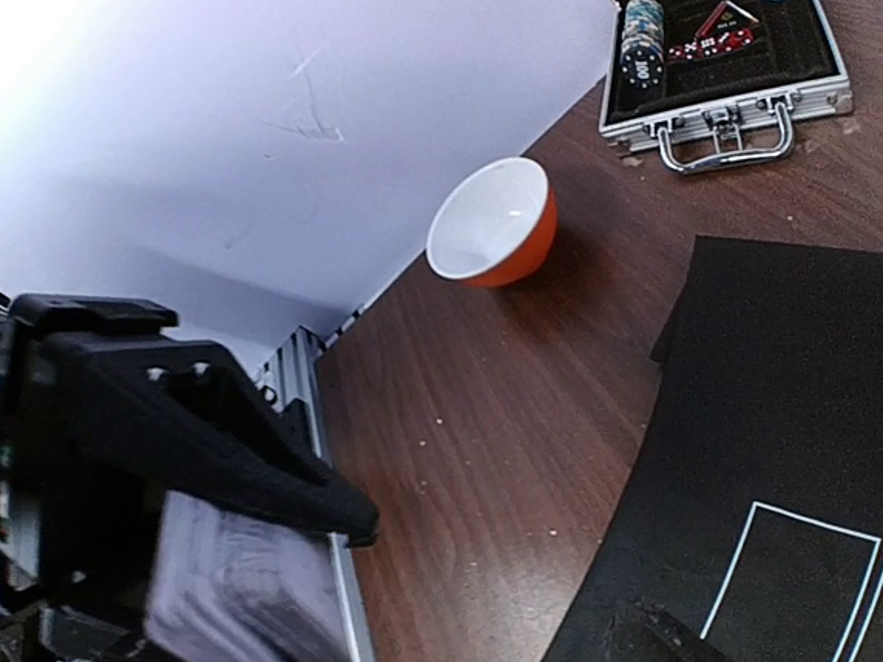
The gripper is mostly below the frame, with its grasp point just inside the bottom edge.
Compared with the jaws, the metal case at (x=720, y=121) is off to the right.
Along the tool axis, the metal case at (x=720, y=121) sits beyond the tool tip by 28.1 centimetres.
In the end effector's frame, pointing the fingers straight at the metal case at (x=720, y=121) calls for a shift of 23.1 centimetres to the right and 12.4 centimetres up.
